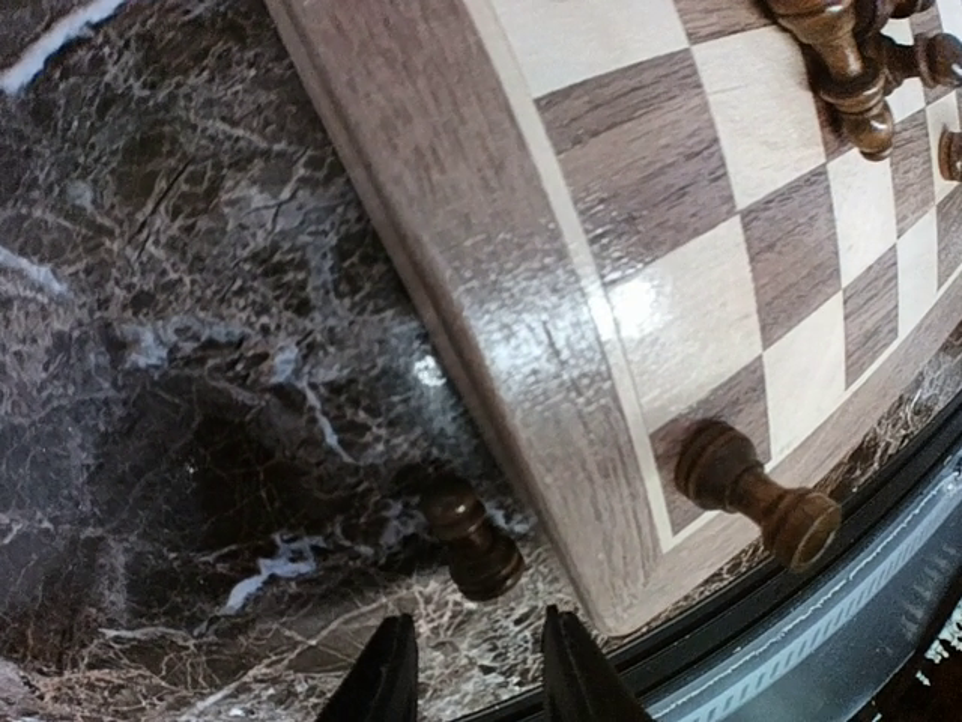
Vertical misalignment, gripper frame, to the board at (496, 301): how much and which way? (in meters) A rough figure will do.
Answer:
up: 0.07
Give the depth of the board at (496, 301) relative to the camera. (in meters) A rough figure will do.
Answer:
0.07
